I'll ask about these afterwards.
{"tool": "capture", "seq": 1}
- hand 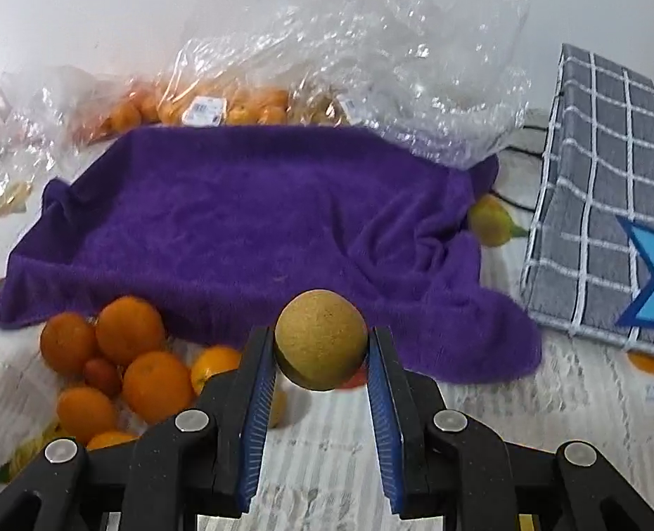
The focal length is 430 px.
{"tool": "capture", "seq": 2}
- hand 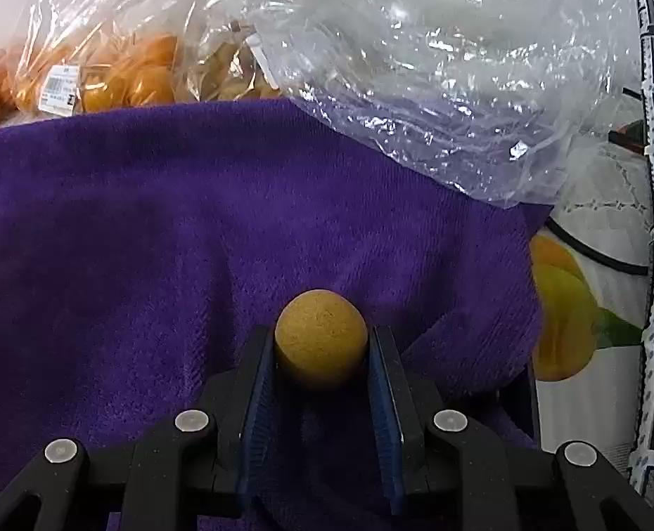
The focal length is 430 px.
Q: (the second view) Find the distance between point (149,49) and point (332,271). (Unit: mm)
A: ~208 millimeters
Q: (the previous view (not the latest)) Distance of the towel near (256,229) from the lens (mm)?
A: Looks like 328 millimeters.
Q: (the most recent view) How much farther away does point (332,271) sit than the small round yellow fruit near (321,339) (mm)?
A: Point (332,271) sits 47 millimeters further back.
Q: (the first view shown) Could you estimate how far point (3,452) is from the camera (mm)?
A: The camera is 191 millimeters from point (3,452).
